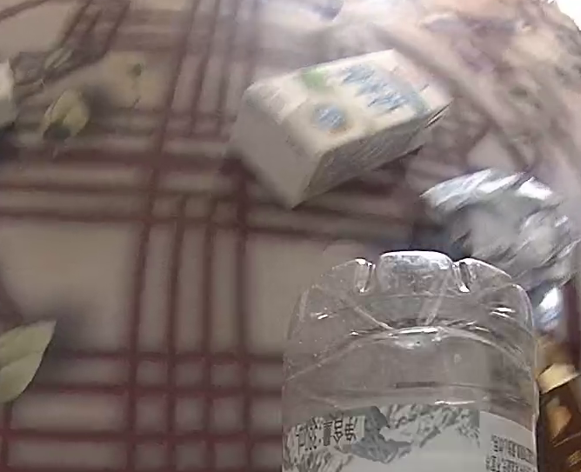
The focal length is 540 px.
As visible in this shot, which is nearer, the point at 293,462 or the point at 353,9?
the point at 293,462

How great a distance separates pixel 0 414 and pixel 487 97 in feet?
1.238

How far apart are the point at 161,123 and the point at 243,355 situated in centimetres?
13.7

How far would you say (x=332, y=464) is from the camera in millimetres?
84

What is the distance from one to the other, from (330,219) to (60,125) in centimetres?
15.0

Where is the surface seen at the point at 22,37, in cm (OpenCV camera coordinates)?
(-17.6, -13.8, 30.1)

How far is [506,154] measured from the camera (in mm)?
347

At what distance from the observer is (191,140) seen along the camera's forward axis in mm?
272

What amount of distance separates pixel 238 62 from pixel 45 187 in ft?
0.481

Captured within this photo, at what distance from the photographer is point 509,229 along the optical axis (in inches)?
9.24

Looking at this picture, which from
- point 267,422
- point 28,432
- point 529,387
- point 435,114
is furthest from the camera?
point 435,114

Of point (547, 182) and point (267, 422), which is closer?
point (267, 422)

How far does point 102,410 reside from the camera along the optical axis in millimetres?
177

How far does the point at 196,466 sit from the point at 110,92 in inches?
8.10

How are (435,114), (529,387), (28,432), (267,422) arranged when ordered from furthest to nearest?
(435,114), (267,422), (28,432), (529,387)

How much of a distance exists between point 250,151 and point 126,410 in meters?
0.136

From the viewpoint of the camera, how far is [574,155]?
0.384 metres

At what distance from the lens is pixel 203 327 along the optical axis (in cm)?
20.7

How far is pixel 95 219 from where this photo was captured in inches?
8.96

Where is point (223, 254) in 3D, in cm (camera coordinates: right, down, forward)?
(-2.9, 0.7, 23.2)

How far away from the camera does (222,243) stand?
0.235 meters

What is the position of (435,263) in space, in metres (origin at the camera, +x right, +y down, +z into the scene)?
(0.027, 0.005, 0.099)

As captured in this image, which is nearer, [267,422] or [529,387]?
[529,387]
